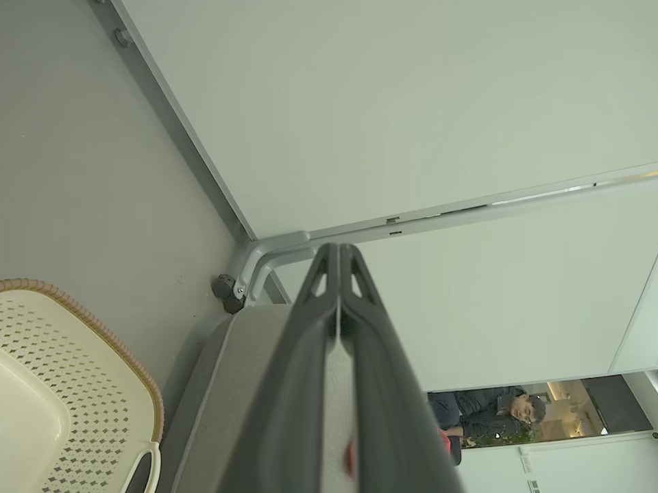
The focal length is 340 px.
Compute the depth of the surface at (526, 314) in camera coordinates.
=> 1143 mm
Which of the two, the surface at (580, 459) or the basket near (20, 396), is further from the camera?
=> the surface at (580, 459)
Is the surface at (466, 237) or the surface at (94, 146) the nearer one?
=> the surface at (94, 146)
Tell me how far it is between the basket near (20, 396) and the surface at (466, 237).
=> 971 mm
The surface at (94, 146) is how far from the surface at (167, 189)?
=> 188 mm
